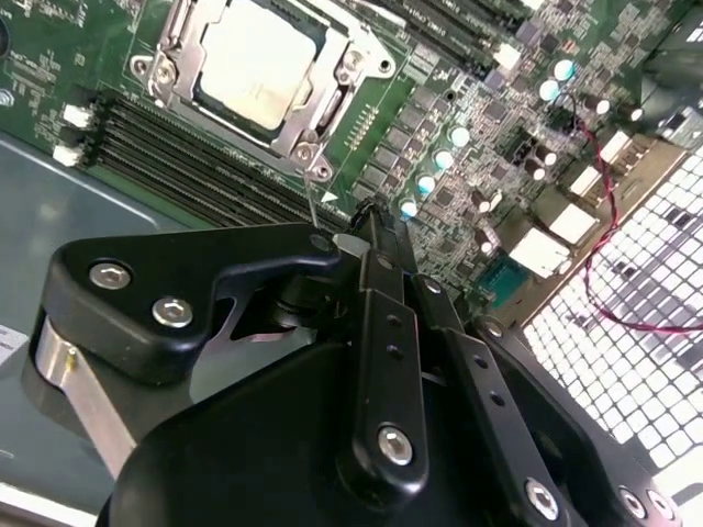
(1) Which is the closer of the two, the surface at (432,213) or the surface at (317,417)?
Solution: surface at (317,417)
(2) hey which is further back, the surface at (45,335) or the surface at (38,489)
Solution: surface at (38,489)
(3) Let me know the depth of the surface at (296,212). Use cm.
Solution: 22.4
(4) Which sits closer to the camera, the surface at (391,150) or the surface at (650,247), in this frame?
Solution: surface at (650,247)
